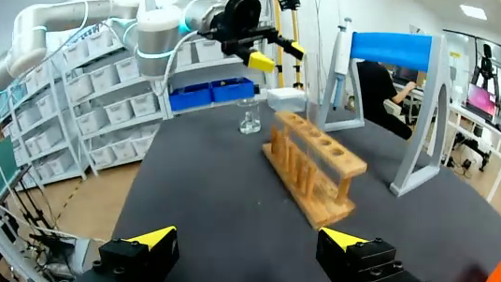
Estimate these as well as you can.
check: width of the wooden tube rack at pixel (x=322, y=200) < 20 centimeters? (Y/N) Y
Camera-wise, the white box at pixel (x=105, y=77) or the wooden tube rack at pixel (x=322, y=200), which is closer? The wooden tube rack.
